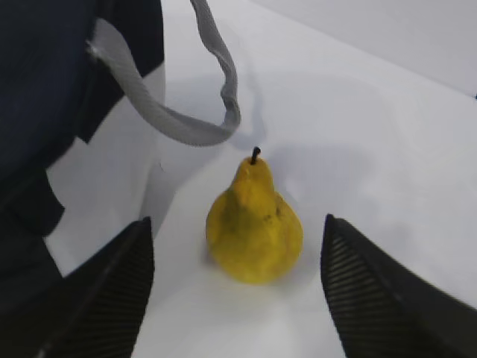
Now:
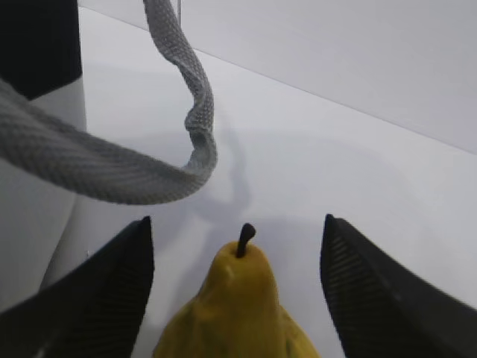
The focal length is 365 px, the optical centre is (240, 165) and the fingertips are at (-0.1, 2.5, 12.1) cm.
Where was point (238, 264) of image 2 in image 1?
[252, 167]
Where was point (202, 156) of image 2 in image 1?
[232, 116]
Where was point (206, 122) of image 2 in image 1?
[233, 93]
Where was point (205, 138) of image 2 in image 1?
[233, 104]
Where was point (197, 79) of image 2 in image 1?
[227, 66]
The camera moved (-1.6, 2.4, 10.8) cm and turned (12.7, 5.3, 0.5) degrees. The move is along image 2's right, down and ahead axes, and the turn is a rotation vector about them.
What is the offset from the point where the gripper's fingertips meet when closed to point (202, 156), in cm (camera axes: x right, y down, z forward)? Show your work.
In image 1: (232, 116)
Lens distortion: small
With the camera's turn undone = (232, 116) rotated by (-12.7, -5.3, -0.5) degrees = (198, 198)
Shift in y = 198 − 156 = 42 px
Pixels from centre = 198 − 165 = 33 px
Depth = (focal length × move down − pixels from centre × move ahead) ÷ shift = (365 × 2.4 − 33 × 10.8) ÷ 42 = (876 − 356.4) ÷ 42 = 519.6 ÷ 42 = 12.4 cm
Right of the camera = (x − centre x) × depth ÷ focal length = (202 − 240) × 12.4 ÷ 365 = -1.3 cm
Down from the camera = (y − centre y) × depth ÷ focal length = (156 − 165) × 12.4 ÷ 365 = -0.3 cm
From the fingertips = (right, down, depth) − fingertips = (-1.3, -0.3, 12.4) − (-0.1, 2.5, 12.1) = (-1.2, -2.8, 0.3) cm
Between the fingers? no
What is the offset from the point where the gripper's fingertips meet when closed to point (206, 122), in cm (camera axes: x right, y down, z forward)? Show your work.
In image 1: (233, 93)
Lens distortion: small
With the camera's turn undone = (233, 93) rotated by (-12.7, -5.3, -0.5) degrees = (199, 175)
Shift in y = 175 − 122 = 53 px
Pixels from centre = 175 − 165 = 10 px
Depth = (focal length × move down − pixels from centre × move ahead) ÷ shift = (365 × 2.4 − 10 × 10.8) ÷ 53 = (876 − 108) ÷ 53 = 768 ÷ 53 = 14.5 cm
Right of the camera = (x − centre x) × depth ÷ focal length = (206 − 240) × 14.5 ÷ 365 = -1.4 cm
Down from the camera = (y − centre y) × depth ÷ focal length = (122 − 165) × 14.5 ÷ 365 = -1.7 cm
From the fingertips = (right, down, depth) − fingertips = (-1.4, -1.7, 14.5) − (-0.1, 2.5, 12.1) = (-1.3, -4.2, 2.4) cm
Between the fingers? no
